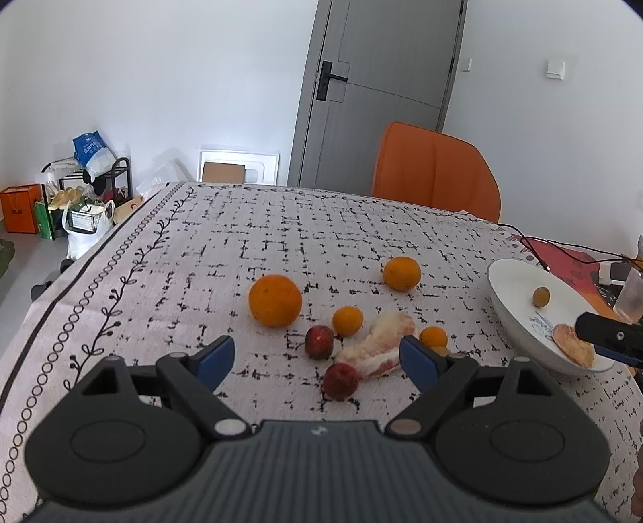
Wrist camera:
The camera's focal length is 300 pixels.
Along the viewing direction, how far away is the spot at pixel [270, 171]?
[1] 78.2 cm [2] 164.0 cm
[2] 164.0 cm
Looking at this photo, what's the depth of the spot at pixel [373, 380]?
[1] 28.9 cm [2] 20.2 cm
[2] 20.2 cm
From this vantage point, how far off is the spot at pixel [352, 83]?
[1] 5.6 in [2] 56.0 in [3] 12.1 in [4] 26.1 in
[2] 56.0 in
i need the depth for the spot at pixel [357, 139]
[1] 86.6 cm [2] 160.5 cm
[2] 160.5 cm
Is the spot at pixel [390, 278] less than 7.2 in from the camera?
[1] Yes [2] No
[2] No
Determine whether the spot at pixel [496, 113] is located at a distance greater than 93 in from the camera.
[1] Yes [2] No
[2] No
